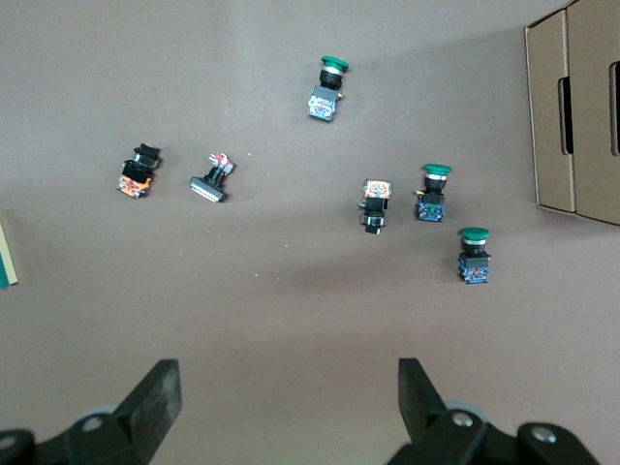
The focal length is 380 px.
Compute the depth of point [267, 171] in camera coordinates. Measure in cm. about 54.9 cm
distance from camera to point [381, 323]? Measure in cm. about 59.3 cm
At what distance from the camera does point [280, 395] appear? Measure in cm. about 63.1 cm
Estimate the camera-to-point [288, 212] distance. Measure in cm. about 56.1 cm
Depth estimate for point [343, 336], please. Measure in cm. about 60.1 cm
